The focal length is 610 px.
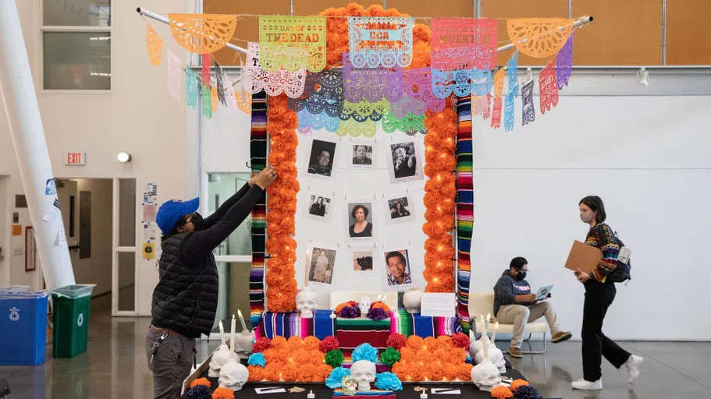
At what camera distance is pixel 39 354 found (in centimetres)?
694

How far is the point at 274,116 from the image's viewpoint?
4953 mm

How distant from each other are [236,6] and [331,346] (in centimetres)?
558

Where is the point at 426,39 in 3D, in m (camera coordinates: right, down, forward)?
(0.57, -1.29, 4.89)

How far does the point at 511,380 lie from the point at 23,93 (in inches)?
240

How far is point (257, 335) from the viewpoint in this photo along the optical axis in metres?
4.71

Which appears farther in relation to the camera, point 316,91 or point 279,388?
point 316,91

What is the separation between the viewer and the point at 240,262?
27.0ft

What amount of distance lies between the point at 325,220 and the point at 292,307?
0.79 m

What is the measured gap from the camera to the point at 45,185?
23.9ft

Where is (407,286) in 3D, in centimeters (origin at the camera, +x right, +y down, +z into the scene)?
(45, 75, 522)

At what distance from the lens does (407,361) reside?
4316 mm

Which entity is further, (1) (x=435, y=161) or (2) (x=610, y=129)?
(2) (x=610, y=129)

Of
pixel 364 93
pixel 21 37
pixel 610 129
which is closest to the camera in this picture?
pixel 364 93

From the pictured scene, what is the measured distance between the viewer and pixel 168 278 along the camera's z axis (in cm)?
384

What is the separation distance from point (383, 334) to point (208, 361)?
135 cm

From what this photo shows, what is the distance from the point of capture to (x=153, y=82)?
9734mm

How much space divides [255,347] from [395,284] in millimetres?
1368

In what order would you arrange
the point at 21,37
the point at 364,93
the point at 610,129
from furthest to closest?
1. the point at 610,129
2. the point at 21,37
3. the point at 364,93

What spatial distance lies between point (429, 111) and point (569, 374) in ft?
11.5

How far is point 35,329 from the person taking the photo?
22.4 feet

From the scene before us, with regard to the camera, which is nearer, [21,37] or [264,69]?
[264,69]

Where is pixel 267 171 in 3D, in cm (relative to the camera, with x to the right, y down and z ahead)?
(-66, -21, 456)
